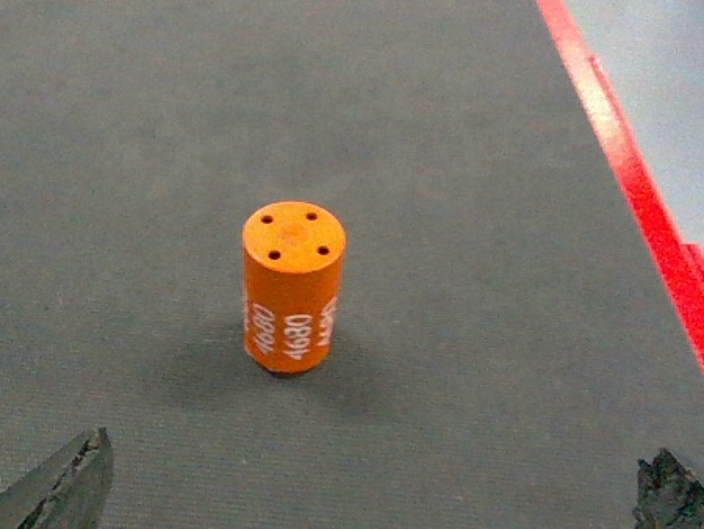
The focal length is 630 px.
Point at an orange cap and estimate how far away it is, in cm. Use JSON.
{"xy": [294, 240], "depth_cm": 26.4}
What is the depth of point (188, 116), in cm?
46.4
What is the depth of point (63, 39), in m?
0.534
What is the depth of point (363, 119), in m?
0.481
